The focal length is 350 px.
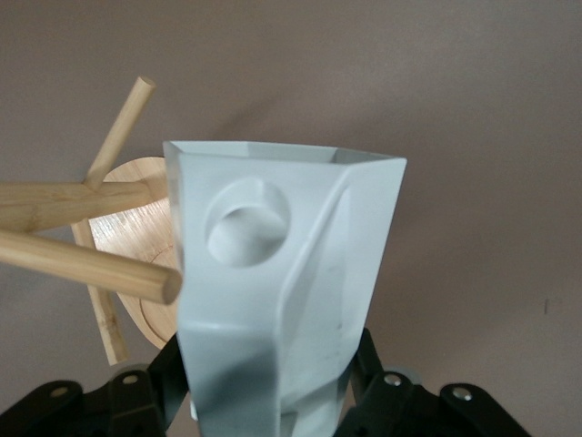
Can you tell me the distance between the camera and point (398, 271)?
40.5 centimetres

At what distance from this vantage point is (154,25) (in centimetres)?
33.9

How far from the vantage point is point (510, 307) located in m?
0.433

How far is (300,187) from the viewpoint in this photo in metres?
0.099

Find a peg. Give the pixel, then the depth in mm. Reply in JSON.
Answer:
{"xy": [86, 268], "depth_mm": 90}

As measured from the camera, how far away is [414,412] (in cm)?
10.2

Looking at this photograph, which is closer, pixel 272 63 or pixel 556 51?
pixel 272 63

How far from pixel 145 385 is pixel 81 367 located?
0.328 m

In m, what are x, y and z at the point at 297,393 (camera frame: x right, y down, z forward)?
(0.001, 0.061, 0.124)

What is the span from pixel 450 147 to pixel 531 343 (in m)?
0.272

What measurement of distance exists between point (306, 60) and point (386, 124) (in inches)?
4.26

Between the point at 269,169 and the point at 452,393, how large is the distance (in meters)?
0.085

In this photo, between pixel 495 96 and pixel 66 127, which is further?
pixel 495 96

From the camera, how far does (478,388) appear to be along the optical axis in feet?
0.344

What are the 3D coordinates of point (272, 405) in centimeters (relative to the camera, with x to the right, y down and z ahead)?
(-0.6, 5.4, 10.4)

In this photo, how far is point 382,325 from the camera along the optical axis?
0.409 m

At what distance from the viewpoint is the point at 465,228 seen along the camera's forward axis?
1.352 feet

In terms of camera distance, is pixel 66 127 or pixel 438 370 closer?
pixel 66 127
